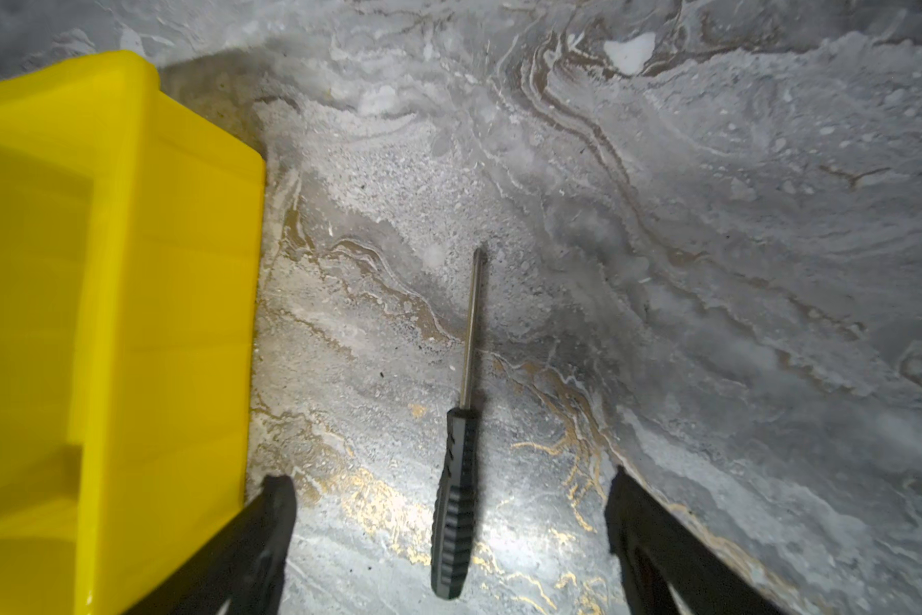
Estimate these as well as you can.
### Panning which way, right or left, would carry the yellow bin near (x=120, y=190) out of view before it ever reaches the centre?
right

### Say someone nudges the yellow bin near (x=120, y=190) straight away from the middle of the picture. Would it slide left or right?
left

